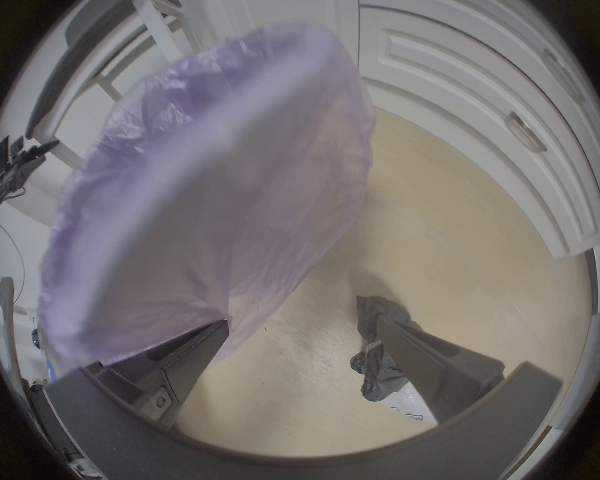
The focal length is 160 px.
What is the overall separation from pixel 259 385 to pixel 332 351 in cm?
13.3

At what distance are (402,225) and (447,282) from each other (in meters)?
0.124

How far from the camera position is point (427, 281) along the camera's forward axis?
213mm

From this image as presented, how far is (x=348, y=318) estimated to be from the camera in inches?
8.60

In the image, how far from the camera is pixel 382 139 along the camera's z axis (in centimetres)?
30.3

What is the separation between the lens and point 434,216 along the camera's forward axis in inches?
9.36

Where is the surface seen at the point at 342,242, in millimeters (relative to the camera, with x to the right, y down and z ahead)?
(70, 3, 257)

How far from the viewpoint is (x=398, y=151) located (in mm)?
287

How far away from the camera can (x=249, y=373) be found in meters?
0.211

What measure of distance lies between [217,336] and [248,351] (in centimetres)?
19.7

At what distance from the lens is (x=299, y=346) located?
217 mm

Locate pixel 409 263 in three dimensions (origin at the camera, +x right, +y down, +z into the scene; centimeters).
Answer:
(17.5, 3.6, 22.7)

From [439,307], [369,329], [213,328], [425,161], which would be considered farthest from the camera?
[425,161]

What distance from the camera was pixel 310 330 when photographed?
222mm

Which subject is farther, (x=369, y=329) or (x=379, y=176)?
(x=379, y=176)

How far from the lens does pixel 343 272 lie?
0.796 ft

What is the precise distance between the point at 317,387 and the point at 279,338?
9.7 cm

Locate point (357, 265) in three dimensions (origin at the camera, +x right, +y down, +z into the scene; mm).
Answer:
(89, 38, 242)

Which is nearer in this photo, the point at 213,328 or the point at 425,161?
the point at 213,328

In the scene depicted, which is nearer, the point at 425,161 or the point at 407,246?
the point at 407,246

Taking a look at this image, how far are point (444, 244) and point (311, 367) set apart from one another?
0.295m

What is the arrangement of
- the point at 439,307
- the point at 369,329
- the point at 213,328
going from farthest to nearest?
the point at 439,307, the point at 369,329, the point at 213,328

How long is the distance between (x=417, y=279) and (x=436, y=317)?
72 mm
